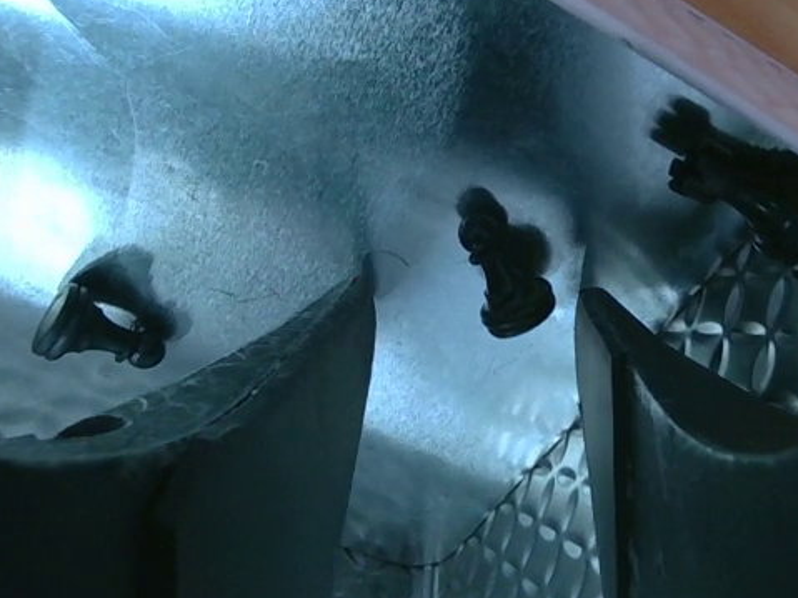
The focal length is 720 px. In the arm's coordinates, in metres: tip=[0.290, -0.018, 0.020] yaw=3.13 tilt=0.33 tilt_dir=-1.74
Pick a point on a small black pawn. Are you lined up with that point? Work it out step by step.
Small black pawn: at (77, 330)
Spot straight below the gripper: (470, 287)
Gap right in the picture ~ -0.083 m
Gap up in the picture ~ -0.004 m
Picture right, in the arm's axes = (cos(yaw), sin(yaw)) = (cos(3.13), sin(3.13)) = (-1.000, 0.012)
Picture up, in the arm's axes = (-sin(yaw), cos(yaw)) = (-0.012, -1.000)
Move = gap right * picture right + gap up * picture up = -0.083 * (-1.000, 0.012) + (-0.004) * (-0.012, -1.000) = (0.083, 0.003) m
New position = tip + move = (0.290, -0.018) + (0.083, 0.003) = (0.373, -0.015) m
Length of the move = sqrt(0.083**2 + 0.003**2) = 0.083 m
Lined up (within 0.02 m)? 0.083 >= 0.02, so no
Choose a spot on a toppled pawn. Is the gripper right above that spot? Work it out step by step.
Toppled pawn: at (518, 307)
Spot straight below the gripper: (470, 287)
Gap right in the picture ~ 0.009 m
Gap up in the picture ~ 0.002 m
Picture right, in the arm's axes = (cos(yaw), sin(yaw)) = (cos(3.13), sin(3.13)) = (-1.000, 0.012)
Picture up, in the arm's axes = (-sin(yaw), cos(yaw)) = (-0.012, -1.000)
Move = gap right * picture right + gap up * picture up = 0.009 * (-1.000, 0.012) + 0.002 * (-0.012, -1.000) = (-0.009, -0.002) m
New position = tip + move = (0.290, -0.018) + (-0.009, -0.002) = (0.281, -0.020) m
Length of the move = sqrt((-0.009)**2 + (-0.002)**2) = 0.009 m
Lined up (within 0.02 m)? 0.009 < 0.02, so yes
